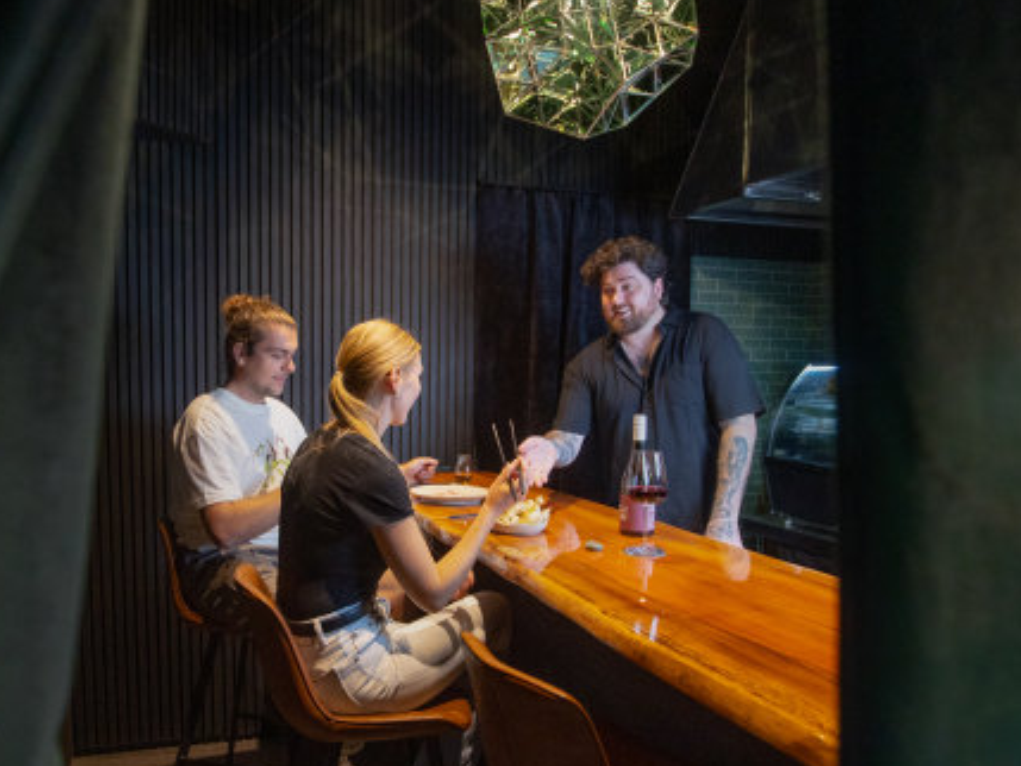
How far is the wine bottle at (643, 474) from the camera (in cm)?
211.3
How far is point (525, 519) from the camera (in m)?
2.260
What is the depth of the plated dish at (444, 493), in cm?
281.6
